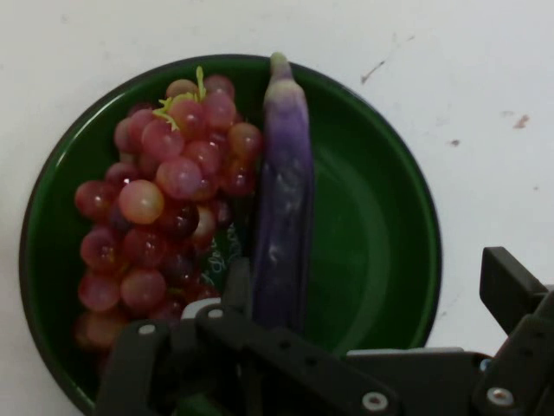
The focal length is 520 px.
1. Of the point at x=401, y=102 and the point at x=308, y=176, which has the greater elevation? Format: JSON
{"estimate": "point at x=308, y=176"}
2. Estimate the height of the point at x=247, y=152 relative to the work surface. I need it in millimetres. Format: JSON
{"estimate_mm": 36}
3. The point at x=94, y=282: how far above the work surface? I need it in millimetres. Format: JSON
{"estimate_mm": 51}
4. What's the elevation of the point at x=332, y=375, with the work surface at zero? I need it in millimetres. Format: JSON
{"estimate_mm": 196}
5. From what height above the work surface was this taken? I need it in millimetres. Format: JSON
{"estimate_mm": 301}
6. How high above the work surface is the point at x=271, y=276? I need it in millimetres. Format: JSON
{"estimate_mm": 46}
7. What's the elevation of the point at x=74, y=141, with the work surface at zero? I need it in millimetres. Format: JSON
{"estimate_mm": 29}
